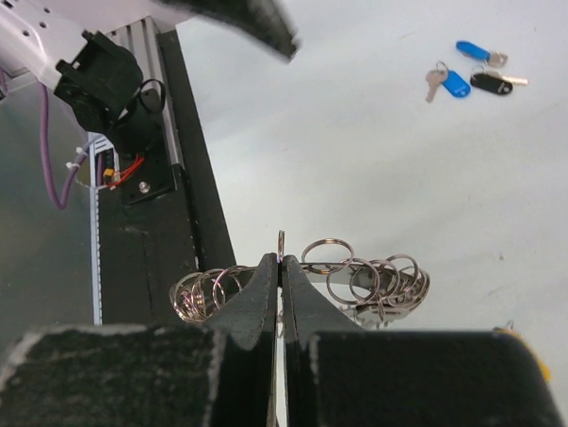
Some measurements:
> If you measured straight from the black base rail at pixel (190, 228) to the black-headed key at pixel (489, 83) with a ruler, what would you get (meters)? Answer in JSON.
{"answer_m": 0.40}
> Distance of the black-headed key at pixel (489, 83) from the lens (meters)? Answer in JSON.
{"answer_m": 0.44}
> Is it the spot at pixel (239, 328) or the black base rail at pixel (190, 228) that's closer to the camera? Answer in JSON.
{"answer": "spot at pixel (239, 328)"}
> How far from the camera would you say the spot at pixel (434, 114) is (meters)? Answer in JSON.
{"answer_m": 0.44}
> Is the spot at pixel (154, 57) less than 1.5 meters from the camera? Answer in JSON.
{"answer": true}
